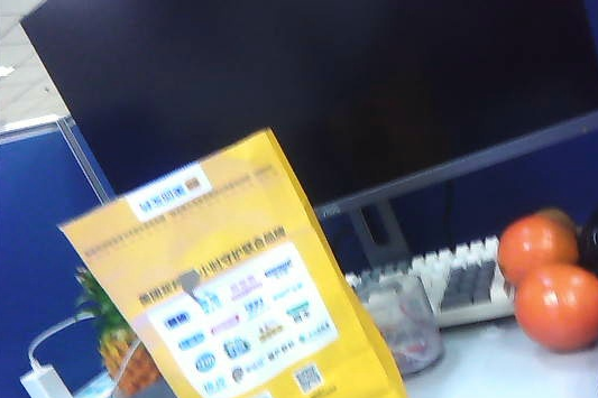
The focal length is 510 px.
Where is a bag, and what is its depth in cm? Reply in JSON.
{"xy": [213, 260], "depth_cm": 36.5}
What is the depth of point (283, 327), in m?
0.389
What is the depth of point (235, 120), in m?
0.602
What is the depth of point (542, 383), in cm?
43.8
